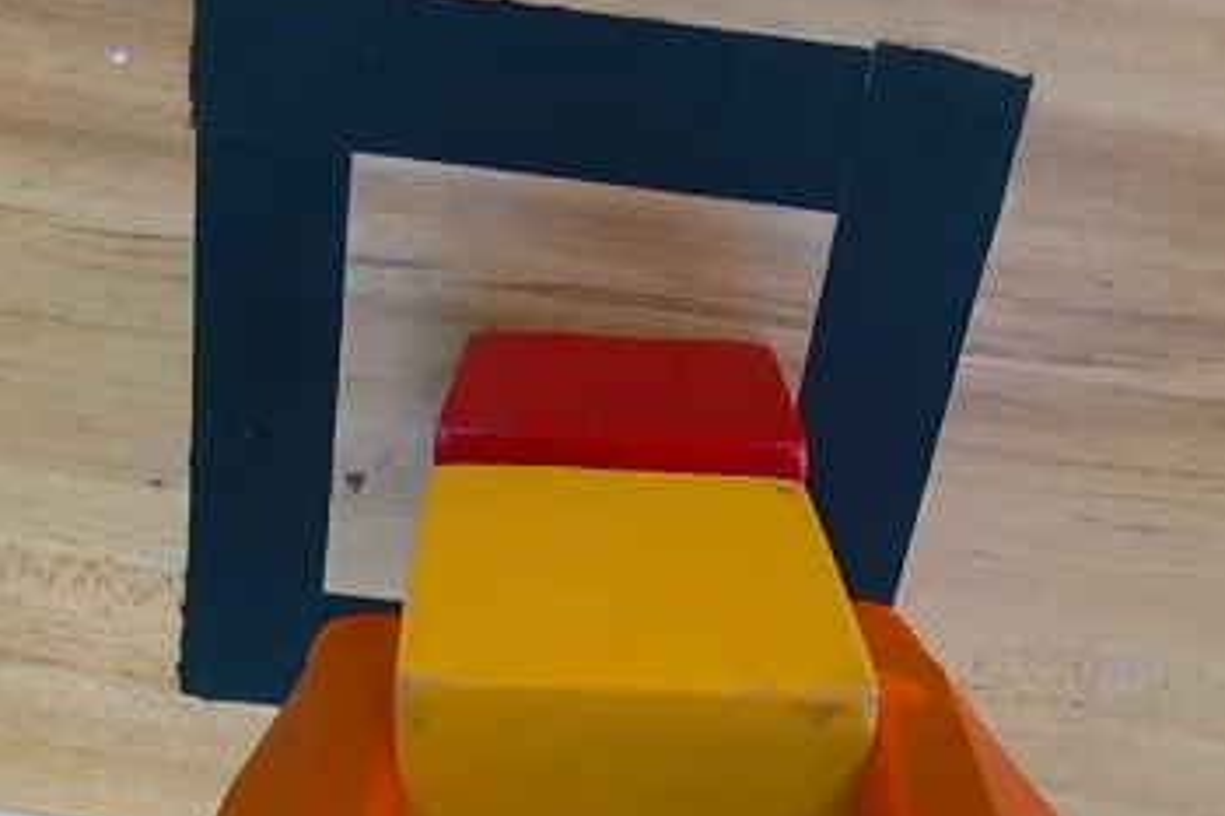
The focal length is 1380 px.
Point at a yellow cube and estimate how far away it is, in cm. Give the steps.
Position in the image: (635, 670)
Edge pixels: (397, 728), (873, 728)
Apparent span = 873 - 397 = 476 px
Real span ≈ 3.9 cm
Distance from the camera = focal length × real span / apparent span = 1380 × 3.9 / 476 = 11.3 cm
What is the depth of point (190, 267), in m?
0.181
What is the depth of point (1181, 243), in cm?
17.4
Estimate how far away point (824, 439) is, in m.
0.187
